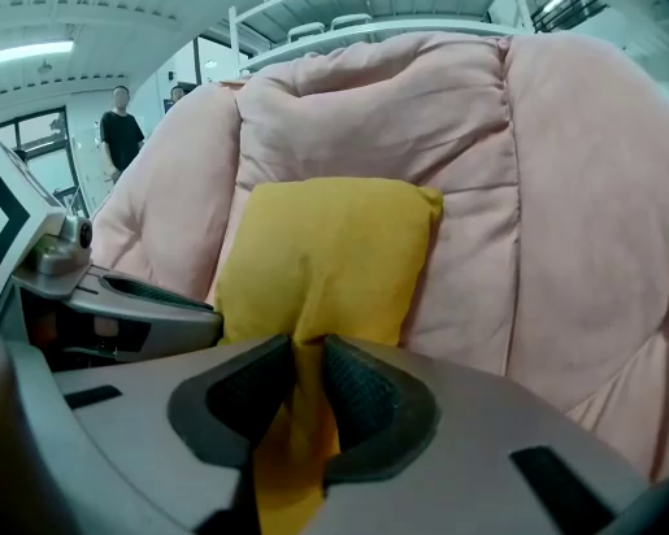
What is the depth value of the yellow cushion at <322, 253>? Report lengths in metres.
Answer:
0.124 metres
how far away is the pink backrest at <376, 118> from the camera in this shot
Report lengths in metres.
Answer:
0.155 metres
